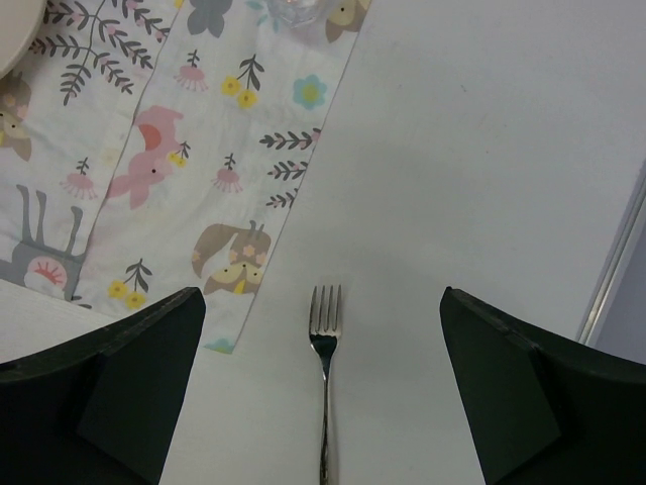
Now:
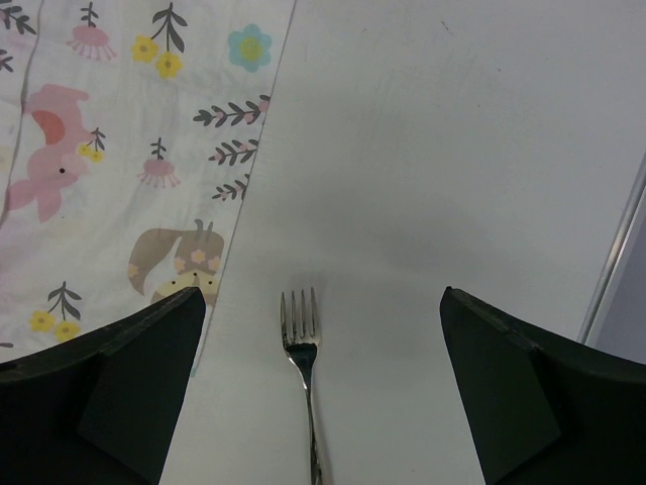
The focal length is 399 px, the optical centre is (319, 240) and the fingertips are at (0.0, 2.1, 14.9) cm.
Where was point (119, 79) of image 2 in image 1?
[208, 106]
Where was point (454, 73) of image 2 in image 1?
[469, 124]
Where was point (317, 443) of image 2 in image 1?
[328, 436]
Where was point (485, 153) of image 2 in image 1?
[490, 189]
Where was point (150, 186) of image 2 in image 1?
[219, 190]
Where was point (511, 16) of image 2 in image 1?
[516, 85]
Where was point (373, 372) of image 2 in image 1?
[384, 369]
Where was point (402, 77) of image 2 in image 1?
[426, 124]
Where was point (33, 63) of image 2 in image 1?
[147, 89]
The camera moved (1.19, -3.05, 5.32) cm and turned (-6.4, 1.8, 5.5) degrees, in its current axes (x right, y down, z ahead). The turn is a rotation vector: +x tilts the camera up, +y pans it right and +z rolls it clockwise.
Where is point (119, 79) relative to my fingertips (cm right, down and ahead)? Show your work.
Same point in image 1: (208, 106)
Lens distortion: small
With the camera's turn undone = (208, 106) rotated by (6.4, -1.8, -5.5) degrees = (174, 65)
Parallax in x = 174 − 119 = 55 px
Pixels from centre = 174 − 319 = -145 px
Depth = (focal length × move right − pixels from centre × move ahead) / parallax = (399 × 1.19 − (-145) × 5.32) / 55 = (474.81 − (-771.4)) / 55 = 1246.21 / 55 = 22.7 cm
Right of the camera ≈ -11.5 cm
Down from the camera ≈ -9.3 cm
Offset = (right, down, depth) − fingertips = (-11.5, -9.3, 22.7) − (0.0, 2.1, 14.9) = (-11.5, -11.4, 7.8) cm
Would the fingertips close on that exact spot? no
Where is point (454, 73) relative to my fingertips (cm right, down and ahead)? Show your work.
Same point in image 1: (469, 124)
Lens distortion: small, but the shift is too small to rely on once the turn is undone
Depth ≈ 25.6 cm
Right of the camera ≈ 8.8 cm
Down from the camera ≈ -10.9 cm
Offset = (right, down, depth) − fingertips = (8.8, -10.9, 25.6) − (0.0, 2.1, 14.9) = (8.8, -13.0, 10.7) cm
Would the fingertips close on that exact spot? no
